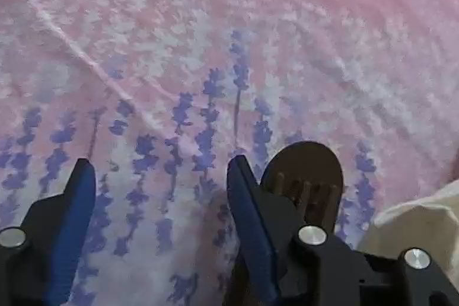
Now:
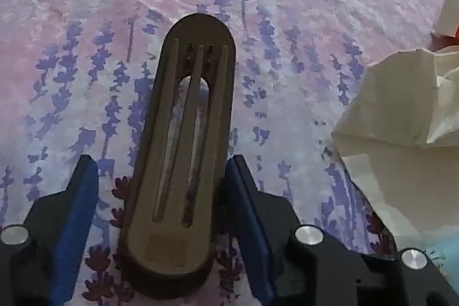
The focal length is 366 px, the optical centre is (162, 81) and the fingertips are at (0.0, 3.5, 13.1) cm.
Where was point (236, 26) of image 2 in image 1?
[225, 128]
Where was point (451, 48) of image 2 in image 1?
out of view
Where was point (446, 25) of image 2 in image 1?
out of view
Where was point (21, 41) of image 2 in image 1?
out of view
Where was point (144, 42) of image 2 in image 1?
[108, 147]
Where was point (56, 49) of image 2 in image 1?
[9, 143]
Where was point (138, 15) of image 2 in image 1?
[106, 107]
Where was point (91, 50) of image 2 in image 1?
[46, 150]
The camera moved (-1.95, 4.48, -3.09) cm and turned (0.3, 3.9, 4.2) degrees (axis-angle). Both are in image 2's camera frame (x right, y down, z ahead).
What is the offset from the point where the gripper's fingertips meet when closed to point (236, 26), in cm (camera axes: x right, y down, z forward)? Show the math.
Same point in image 1: (225, 128)
Lens distortion: small
Without the rotation = (225, 128) rotated by (-0.3, -3.9, -4.2) degrees = (203, 126)
Parallax in y = 126 - 26 = 100 px
Pixels from centre = 126 - 81 = 45 px
Depth = (focal length · move down - pixels from centre · move ahead) / parallax = (366 · 4.48 - 45 · (-3.09)) / 100 = (1639.68 - (-139.05)) / 100 = 1778.73 / 100 = 17.8 cm
Right of the camera = (x - centre x) · depth / focal length = (236 - 162) · 17.8 / 366 = 3.6 cm
Down from the camera = (y - centre y) · depth / focal length = (26 - 81) · 17.8 / 366 = -2.7 cm
Offset = (right, down, depth) - fingertips = (3.6, -2.7, 17.8) - (0.0, 3.5, 13.1) = (3.6, -6.2, 4.7) cm
Between the fingers? no
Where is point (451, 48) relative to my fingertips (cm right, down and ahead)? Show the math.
Same point in image 1: out of view, so can't triangulate
Estimated depth ≈ 13.7 cm
Right of the camera ≈ 14.2 cm
Down from the camera ≈ -1.6 cm
Offset = (right, down, depth) - fingertips = (14.2, -1.6, 13.7) - (0.0, 3.5, 13.1) = (14.2, -5.1, 0.6) cm
Between the fingers? no
